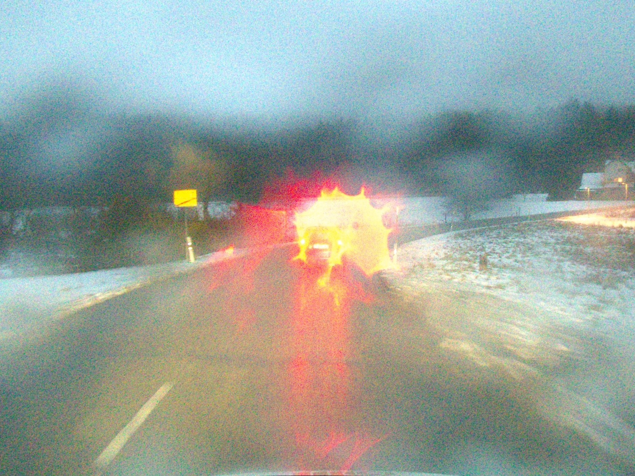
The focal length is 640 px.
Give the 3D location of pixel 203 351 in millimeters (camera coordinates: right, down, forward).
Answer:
(-1463, 1379, 8176)

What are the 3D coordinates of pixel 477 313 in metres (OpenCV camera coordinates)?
(3.04, 1.37, 12.24)

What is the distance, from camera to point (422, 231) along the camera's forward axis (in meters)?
23.9

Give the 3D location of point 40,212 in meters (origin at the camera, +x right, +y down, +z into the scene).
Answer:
(-14.42, -1.27, 33.18)

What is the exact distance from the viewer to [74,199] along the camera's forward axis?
3553 cm

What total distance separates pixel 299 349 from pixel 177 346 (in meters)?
1.61

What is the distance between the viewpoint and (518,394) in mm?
6571

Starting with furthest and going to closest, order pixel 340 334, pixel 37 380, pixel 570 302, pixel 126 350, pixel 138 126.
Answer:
pixel 138 126 > pixel 570 302 > pixel 340 334 > pixel 126 350 > pixel 37 380

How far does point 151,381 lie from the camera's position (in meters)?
6.60

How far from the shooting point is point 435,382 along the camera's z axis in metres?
7.07

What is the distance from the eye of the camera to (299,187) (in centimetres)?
5035

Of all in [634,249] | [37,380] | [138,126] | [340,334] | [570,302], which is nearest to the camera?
[37,380]

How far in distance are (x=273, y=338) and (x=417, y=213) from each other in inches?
623

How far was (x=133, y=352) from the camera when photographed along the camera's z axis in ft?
26.3

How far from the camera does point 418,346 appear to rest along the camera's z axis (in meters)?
8.88

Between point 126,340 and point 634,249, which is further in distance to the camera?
point 634,249

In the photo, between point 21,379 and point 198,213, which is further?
point 198,213

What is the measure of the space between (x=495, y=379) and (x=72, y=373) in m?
4.59

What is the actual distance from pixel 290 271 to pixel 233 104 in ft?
22.9

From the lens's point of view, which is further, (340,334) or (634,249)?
(634,249)

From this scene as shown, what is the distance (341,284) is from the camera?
17.5 m

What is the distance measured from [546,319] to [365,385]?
5.98m

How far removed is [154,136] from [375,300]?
1345 cm
